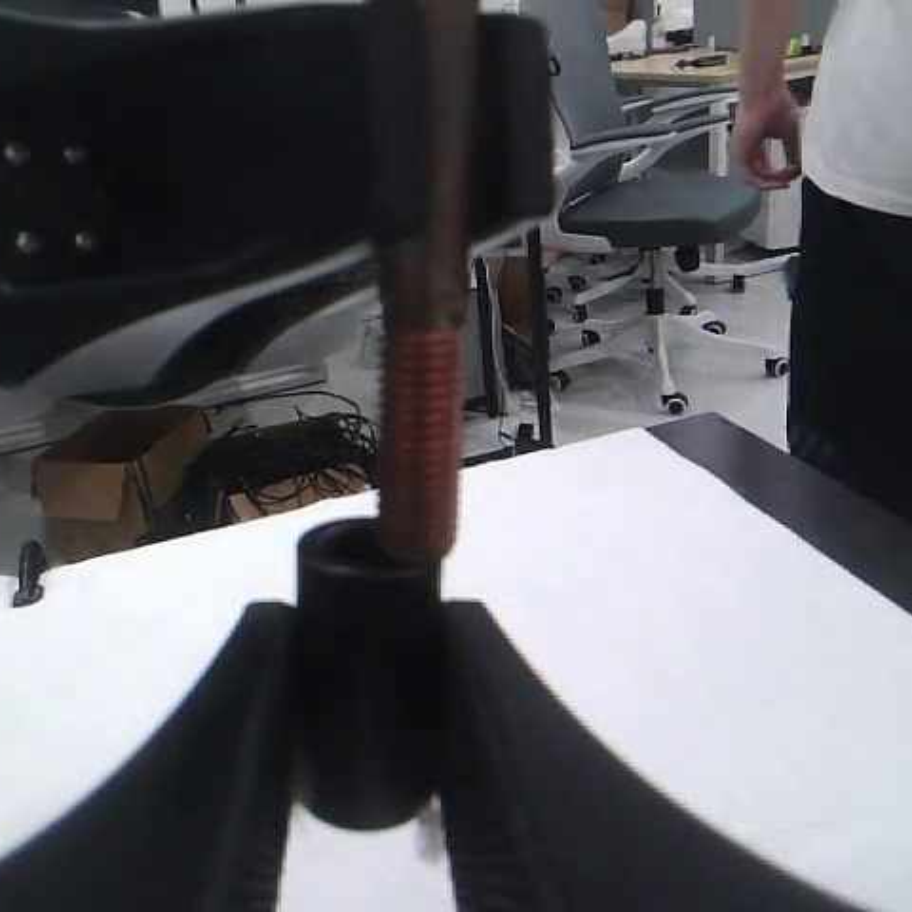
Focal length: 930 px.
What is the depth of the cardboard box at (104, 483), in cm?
205.2
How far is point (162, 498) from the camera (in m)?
2.070
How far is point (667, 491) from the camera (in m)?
0.703
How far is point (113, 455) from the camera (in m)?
2.178
